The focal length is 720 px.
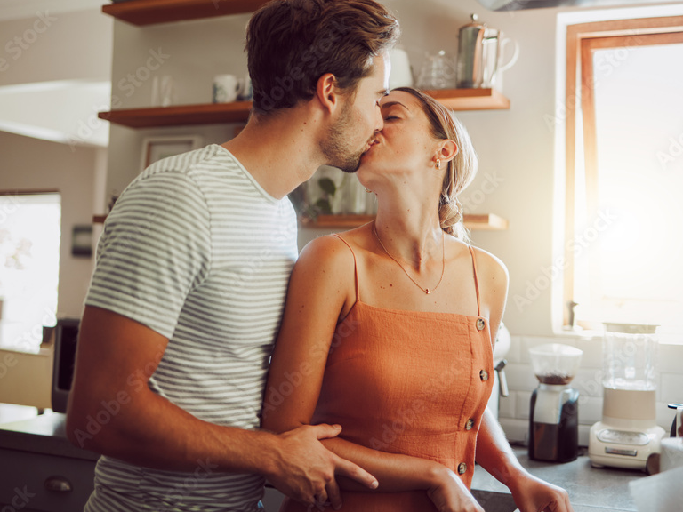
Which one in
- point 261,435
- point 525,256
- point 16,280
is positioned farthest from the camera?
point 16,280

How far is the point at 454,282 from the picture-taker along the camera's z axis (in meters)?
1.46

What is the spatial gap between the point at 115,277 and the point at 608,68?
87.4 inches

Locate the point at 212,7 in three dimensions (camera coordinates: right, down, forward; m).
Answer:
(-0.52, -1.01, 2.93)

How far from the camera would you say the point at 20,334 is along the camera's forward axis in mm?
10799

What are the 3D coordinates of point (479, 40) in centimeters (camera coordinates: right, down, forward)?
(46, -72, 242)

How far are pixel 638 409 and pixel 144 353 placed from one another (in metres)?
1.67

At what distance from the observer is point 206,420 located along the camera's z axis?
3.85ft

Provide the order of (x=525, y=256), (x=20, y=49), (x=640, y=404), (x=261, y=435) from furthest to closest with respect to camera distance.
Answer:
(x=20, y=49), (x=525, y=256), (x=640, y=404), (x=261, y=435)

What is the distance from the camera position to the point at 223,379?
3.88 feet

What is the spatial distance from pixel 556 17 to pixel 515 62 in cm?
21

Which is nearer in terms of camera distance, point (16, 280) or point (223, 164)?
point (223, 164)

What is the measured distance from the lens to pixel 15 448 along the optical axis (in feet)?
7.51

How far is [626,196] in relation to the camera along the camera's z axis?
2655 mm

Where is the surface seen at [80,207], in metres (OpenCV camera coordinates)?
(-3.11, -0.58, 8.67)

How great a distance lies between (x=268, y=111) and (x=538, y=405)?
142 cm

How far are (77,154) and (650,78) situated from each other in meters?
7.45

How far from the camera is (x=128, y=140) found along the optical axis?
10.7ft

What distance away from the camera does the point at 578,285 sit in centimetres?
267

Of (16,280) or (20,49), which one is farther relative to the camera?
(16,280)

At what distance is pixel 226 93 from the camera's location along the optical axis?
2.84m

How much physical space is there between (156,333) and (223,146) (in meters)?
0.38

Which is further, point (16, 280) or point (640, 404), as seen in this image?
point (16, 280)
